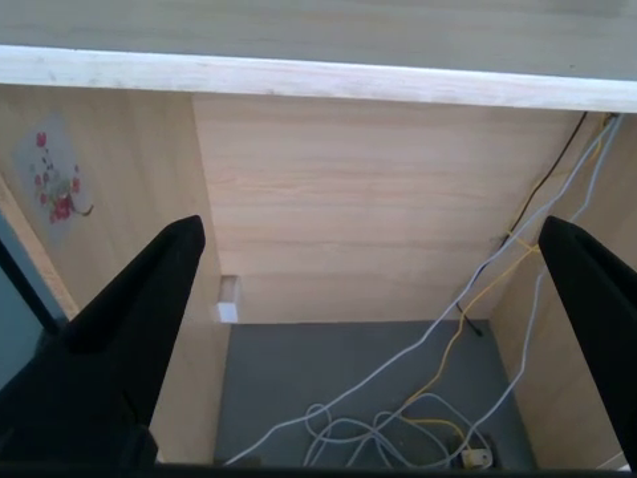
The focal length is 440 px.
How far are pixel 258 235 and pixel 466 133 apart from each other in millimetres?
453

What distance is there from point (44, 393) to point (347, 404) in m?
1.036

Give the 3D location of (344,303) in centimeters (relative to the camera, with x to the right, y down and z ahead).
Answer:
(6.9, 16.7, 110.9)

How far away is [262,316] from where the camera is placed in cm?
111.8

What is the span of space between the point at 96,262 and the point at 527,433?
106.5 cm

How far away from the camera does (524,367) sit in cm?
102.3

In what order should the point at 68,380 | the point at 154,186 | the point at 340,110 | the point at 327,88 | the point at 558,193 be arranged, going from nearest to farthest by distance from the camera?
1. the point at 68,380
2. the point at 327,88
3. the point at 154,186
4. the point at 340,110
5. the point at 558,193

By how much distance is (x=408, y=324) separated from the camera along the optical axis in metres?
1.170

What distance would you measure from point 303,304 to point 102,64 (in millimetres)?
972

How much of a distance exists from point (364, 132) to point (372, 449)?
2.292 feet

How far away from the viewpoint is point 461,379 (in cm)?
108.2

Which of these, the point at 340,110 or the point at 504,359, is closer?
the point at 340,110

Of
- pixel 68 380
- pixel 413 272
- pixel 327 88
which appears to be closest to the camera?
pixel 68 380

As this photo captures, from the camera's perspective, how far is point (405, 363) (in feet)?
3.617

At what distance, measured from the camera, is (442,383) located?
3.519 feet

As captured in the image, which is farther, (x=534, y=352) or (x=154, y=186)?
(x=534, y=352)

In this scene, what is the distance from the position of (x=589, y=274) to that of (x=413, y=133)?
2.330 ft

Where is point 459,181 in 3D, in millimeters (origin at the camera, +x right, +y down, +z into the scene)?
(282, -112, 855)

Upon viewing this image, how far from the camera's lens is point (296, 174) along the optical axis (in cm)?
81.8

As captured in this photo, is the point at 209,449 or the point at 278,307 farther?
the point at 278,307

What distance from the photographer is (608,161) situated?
75.7cm

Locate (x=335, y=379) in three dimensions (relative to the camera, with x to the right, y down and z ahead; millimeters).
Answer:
(44, 349, 1073)

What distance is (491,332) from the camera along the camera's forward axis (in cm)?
116.1
